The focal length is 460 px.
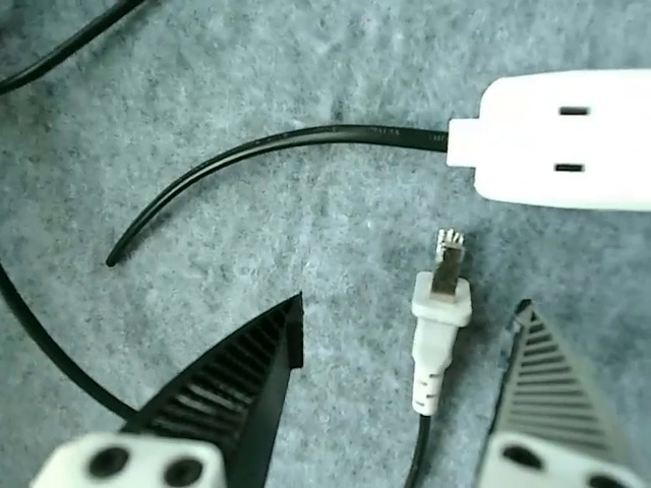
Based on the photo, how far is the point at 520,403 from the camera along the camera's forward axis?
0.087 meters

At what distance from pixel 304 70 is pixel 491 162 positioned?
6.1 cm

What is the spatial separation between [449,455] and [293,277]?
7.4 centimetres

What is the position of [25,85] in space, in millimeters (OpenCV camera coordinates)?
(-106, -56, 162)

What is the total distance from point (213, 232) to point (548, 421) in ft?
0.360

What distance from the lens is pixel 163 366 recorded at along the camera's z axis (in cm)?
16.9

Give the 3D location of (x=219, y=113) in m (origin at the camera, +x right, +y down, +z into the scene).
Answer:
(-0.033, -0.040, 0.143)

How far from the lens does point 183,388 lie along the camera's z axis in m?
0.092

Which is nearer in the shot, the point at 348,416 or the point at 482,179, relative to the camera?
the point at 482,179

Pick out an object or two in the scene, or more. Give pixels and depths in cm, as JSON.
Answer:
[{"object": "loose plug", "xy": [440, 315], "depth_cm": 12.8}, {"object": "white socket", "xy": [564, 138], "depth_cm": 9.9}]

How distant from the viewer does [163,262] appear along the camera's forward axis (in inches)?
6.29

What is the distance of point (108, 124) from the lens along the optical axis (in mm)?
155

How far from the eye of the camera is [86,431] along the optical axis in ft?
0.612

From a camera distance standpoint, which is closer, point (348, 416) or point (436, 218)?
point (436, 218)

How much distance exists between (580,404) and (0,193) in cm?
19.9

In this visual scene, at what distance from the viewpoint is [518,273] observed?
128 mm

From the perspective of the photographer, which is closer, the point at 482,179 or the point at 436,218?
the point at 482,179

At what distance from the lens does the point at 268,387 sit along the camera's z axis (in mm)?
98
